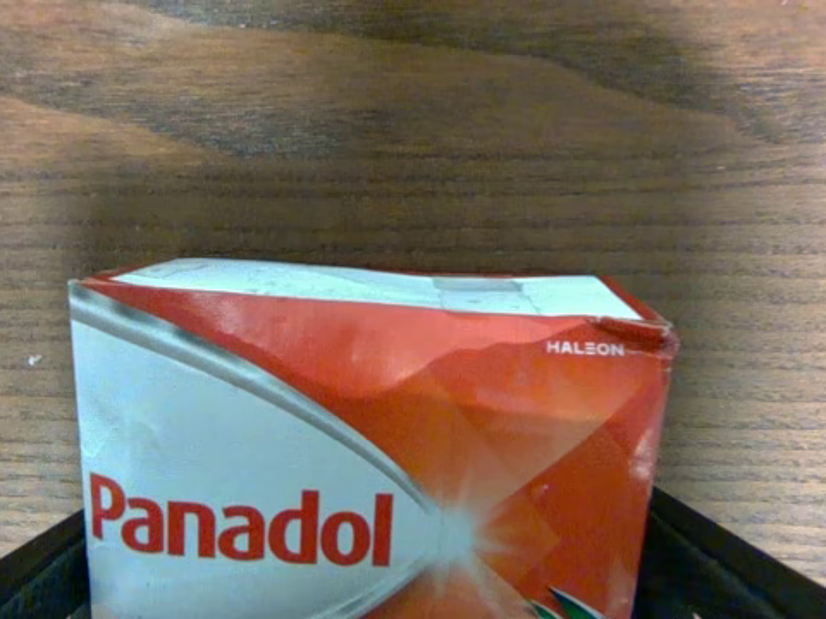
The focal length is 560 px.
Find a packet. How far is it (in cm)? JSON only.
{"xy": [369, 432], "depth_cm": 6.3}
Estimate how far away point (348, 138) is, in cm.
9.0
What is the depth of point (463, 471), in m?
0.06
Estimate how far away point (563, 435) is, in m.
0.06
